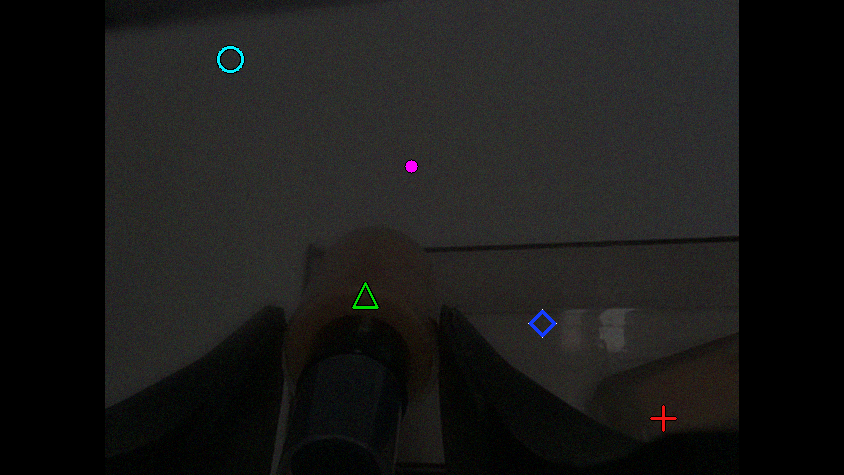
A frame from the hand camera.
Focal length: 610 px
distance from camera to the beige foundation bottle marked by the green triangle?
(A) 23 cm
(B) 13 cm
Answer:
B
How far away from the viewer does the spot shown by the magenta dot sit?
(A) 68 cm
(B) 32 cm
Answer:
B
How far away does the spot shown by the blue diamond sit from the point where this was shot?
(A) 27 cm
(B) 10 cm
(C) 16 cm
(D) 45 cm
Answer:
A
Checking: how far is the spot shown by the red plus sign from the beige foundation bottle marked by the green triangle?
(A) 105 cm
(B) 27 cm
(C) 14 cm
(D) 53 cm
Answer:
C
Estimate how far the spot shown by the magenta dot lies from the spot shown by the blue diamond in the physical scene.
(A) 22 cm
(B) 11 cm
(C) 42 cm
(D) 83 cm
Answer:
B
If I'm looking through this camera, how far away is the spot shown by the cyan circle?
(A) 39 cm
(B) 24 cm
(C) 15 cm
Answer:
A
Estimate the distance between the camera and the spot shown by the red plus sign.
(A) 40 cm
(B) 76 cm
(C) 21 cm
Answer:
C
